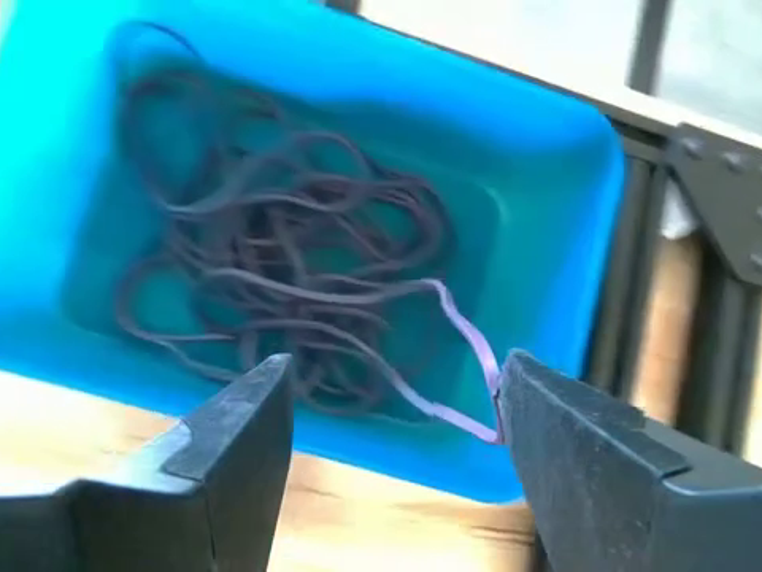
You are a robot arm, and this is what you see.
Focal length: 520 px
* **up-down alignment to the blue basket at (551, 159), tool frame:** 3.3 cm up
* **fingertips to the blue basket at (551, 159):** 12.0 cm
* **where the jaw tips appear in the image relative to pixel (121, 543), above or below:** above
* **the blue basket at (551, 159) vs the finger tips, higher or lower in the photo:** higher
